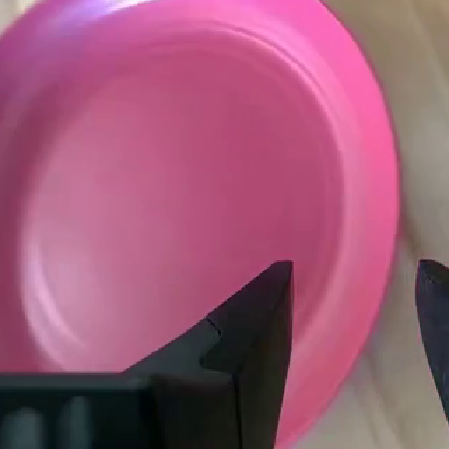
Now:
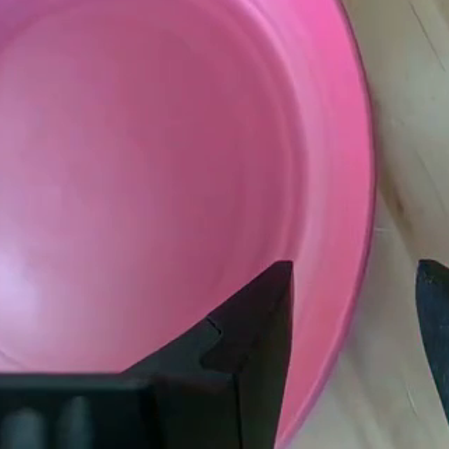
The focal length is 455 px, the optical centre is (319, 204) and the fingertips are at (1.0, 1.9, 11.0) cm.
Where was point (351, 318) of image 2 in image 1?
[374, 329]
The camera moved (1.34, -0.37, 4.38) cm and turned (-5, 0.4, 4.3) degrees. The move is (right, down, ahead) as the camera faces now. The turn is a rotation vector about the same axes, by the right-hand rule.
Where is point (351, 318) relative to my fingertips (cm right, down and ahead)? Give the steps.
Same point in image 1: (374, 329)
Lens distortion: small
Corrected for the turn = (374, 329) rotated by (5, -0.4, -4.3) degrees = (377, 283)
Parallax in y = 283 - 318 = -35 px
Pixels from centre = 283 - 204 = 79 px
Depth = (focal length * move down - pixels from centre * move ahead) / parallax = (455 * (-0.37) - 79 * 4.38) / (-35) = (-168.35 - 346.02) / (-35) = -514.37 / (-35) = 14.7 cm
Right of the camera = (x - centre x) * depth / focal length = (351 - 319) * 14.7 / 455 = 1.0 cm
Down from the camera = (y - centre y) * depth / focal length = (318 - 204) * 14.7 / 455 = 3.7 cm
Offset = (right, down, depth) - fingertips = (1.0, 3.7, 14.7) - (1.0, 1.9, 11.0) = (0.0, 1.8, 3.7) cm
Is that point where the fingertips would close? no
